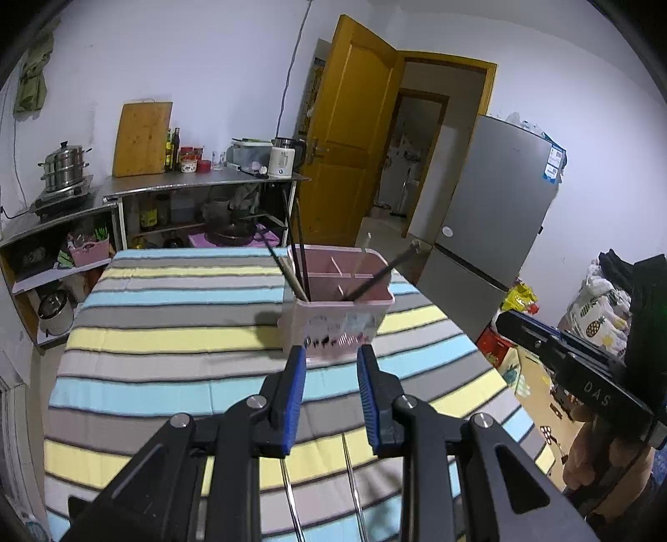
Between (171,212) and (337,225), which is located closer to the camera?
(171,212)

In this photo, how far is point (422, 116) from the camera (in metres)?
2.85

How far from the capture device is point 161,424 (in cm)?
22.0

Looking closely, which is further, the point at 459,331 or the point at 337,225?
the point at 337,225

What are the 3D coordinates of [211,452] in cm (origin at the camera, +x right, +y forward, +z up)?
(-3.7, 6.2, -5.2)

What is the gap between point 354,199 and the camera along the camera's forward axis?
209.3cm

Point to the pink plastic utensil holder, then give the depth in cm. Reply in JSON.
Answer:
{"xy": [336, 311], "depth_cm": 33.0}

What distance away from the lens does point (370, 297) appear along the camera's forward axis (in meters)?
0.39

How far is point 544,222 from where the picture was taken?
1.20 meters

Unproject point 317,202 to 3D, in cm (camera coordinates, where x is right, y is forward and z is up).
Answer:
(-9.2, 180.6, 61.4)

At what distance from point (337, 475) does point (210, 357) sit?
0.752 feet

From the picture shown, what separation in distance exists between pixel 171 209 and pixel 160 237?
0.666 feet

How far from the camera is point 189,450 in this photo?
0.06 m

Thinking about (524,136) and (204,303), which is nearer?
(204,303)

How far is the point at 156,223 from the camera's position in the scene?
1.22m

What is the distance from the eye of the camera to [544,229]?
121.9 centimetres

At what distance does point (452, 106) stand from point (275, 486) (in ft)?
11.25

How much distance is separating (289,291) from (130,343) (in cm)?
26.1
